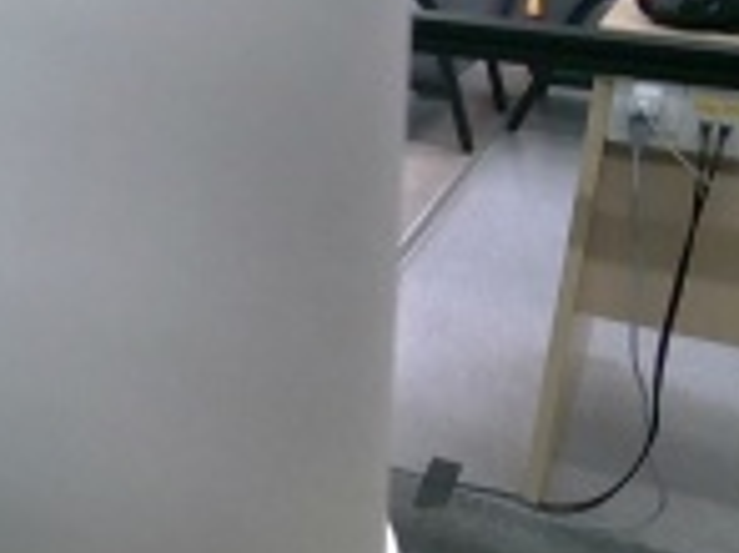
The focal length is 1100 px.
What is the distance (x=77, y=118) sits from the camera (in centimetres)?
10.0

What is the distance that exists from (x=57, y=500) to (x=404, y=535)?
1.641 meters

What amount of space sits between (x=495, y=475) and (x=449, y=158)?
64.14 inches

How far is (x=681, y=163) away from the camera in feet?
5.034

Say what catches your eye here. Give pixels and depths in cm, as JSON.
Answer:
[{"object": "top cup", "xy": [93, 238], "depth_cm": 10.3}]

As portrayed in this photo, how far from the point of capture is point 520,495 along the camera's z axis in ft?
5.997

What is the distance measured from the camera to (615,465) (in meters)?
1.934

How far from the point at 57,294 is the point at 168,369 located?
1.4 centimetres

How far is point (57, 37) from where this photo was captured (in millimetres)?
98

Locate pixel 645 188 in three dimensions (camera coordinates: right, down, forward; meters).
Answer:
(0.357, -0.121, 1.561)

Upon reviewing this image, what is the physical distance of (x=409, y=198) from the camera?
3010 millimetres

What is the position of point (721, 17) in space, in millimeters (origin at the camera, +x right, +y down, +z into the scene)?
(428, -327, 1461)

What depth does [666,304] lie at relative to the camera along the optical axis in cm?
161.7

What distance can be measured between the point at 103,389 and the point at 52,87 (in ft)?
0.100

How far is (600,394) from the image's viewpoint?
6.809 feet
